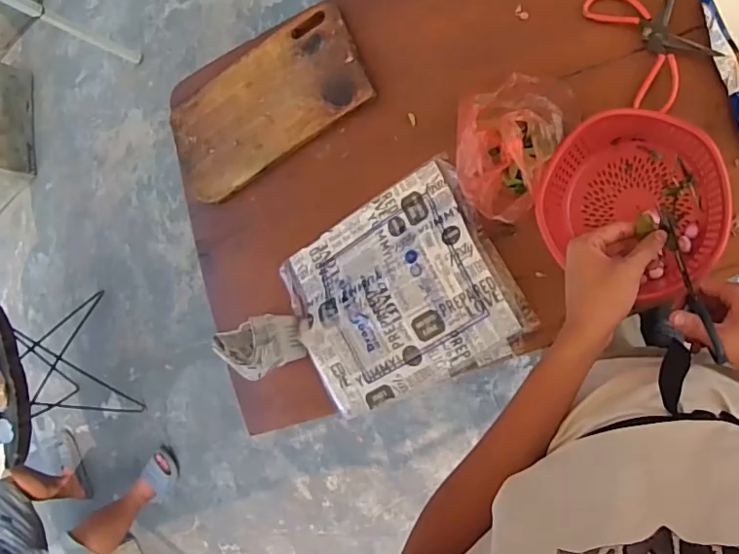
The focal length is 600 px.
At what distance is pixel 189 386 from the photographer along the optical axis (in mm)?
2016

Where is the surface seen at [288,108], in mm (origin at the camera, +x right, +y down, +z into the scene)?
(-133, -246, 889)

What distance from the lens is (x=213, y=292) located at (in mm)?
993

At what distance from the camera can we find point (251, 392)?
91.6 cm

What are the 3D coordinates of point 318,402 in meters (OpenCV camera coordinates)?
(-0.085, 0.187, 0.898)

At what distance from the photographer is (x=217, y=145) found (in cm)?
94.7

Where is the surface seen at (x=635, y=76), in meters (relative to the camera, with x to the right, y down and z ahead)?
(0.339, -0.264, 0.692)

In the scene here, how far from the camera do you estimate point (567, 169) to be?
71.7 cm

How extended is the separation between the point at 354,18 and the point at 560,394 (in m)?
0.655

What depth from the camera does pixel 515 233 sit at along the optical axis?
2.493ft

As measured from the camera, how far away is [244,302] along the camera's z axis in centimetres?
95.2

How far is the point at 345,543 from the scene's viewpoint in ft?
5.893

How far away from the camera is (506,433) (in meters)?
0.493

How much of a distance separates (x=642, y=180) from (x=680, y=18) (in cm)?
23.0
